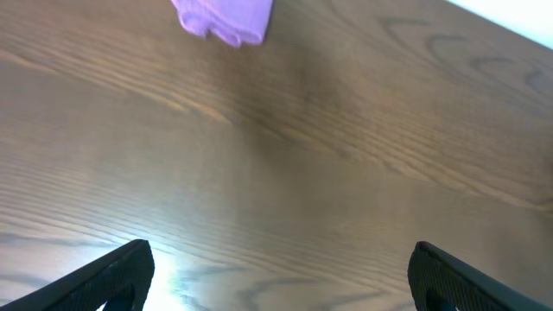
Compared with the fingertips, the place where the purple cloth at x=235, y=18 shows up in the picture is higher.
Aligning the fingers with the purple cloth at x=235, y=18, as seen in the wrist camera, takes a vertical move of 73 millimetres up.
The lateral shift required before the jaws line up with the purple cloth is 55 millimetres to the left.
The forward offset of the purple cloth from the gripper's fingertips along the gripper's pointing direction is 326 millimetres.
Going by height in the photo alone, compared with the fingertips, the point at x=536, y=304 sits lower.
